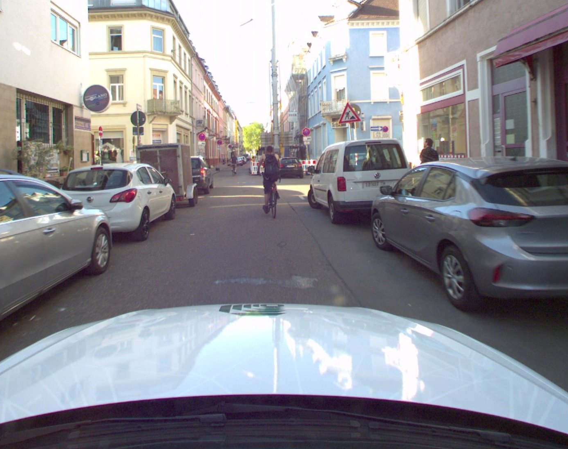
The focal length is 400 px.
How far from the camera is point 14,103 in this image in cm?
918

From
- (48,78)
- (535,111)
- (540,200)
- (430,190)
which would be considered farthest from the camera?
(48,78)

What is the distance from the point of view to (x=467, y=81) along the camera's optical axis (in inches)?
416

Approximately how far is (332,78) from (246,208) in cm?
2070

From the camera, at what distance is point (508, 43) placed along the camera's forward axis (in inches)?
299

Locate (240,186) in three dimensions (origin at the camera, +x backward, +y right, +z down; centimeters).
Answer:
(-1925, -222, -185)

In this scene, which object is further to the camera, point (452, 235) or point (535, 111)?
point (535, 111)

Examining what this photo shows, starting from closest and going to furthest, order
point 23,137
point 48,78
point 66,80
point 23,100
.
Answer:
point 23,137 < point 23,100 < point 48,78 < point 66,80

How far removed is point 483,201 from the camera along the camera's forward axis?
3910mm

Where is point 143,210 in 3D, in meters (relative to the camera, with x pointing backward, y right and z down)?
(-7.29, -2.65, -0.27)

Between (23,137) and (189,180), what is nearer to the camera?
(23,137)

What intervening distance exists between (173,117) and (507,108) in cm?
2347

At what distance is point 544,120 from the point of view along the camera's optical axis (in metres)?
8.15

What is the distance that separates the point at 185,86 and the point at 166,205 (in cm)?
2796

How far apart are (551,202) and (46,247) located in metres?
4.72

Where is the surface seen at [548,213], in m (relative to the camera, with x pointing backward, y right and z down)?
(-3.68, 2.25, -0.13)

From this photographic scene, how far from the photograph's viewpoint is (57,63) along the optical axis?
11277 millimetres

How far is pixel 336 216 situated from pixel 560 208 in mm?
5461

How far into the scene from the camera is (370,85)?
1100 inches

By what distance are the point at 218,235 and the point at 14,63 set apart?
7.24 meters

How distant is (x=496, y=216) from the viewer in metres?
3.72

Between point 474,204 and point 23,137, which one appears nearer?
point 474,204

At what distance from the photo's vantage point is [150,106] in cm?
2668
